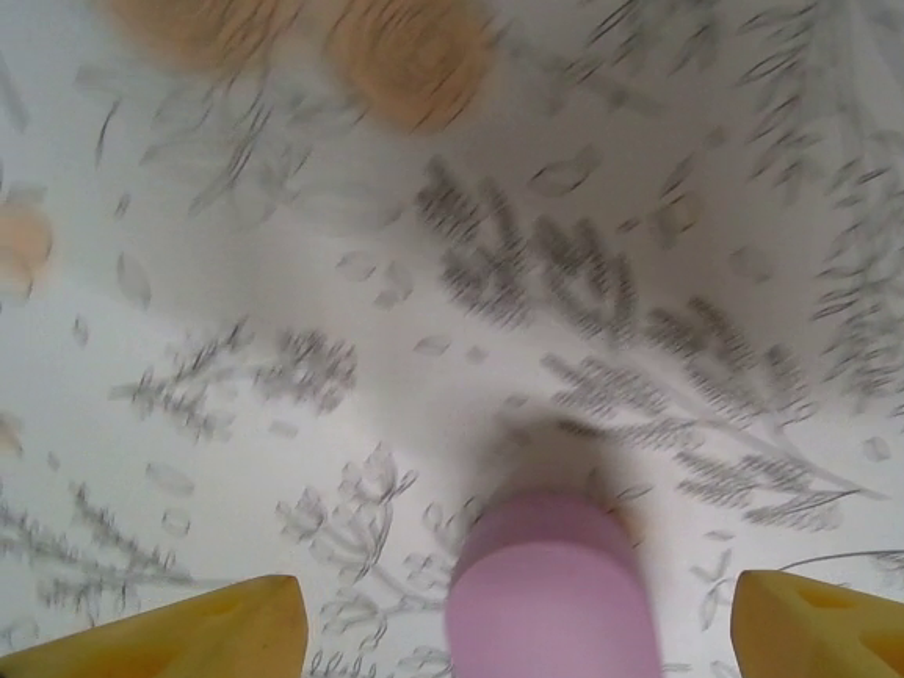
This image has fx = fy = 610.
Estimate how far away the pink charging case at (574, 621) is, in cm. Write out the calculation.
Real span ≈ 4.0 cm
Edge pixels: (445, 621), (654, 621)
Span in pixels = 654 - 445 = 209 px
Depth = focal length × real span / span in pixels = 610 × 4.0 / 209 = 11.7 cm
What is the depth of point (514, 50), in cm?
10.6
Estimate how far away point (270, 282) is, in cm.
12.3
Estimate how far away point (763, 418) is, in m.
0.124
